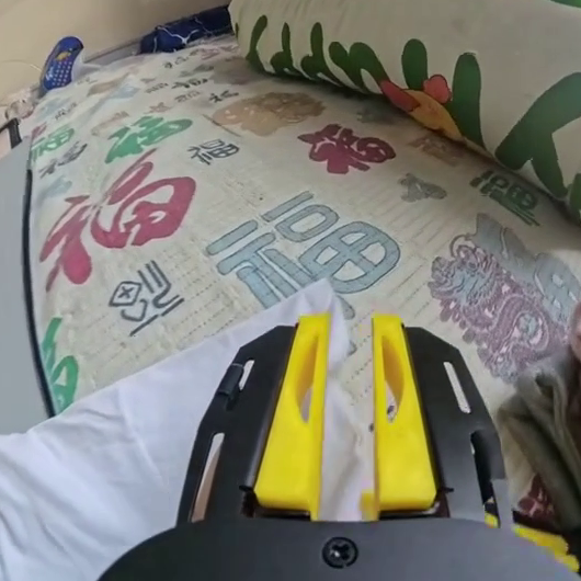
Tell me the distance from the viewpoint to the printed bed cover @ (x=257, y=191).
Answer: Roughly 36 centimeters.
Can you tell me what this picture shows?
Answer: A black and yellow gripper reaches toward a white cloth on a bed covered with a cream spread printed with colourful Chinese characters.
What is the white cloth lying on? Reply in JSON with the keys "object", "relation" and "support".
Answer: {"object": "white cloth", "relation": "on", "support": "patterned bed cover"}
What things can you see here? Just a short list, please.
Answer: Gripper, white cloth, patterned bed cover, green-patterned bedding, blue object with buttons
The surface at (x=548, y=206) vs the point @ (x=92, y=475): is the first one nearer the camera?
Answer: No.
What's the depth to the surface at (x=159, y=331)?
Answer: Roughly 26 centimeters.
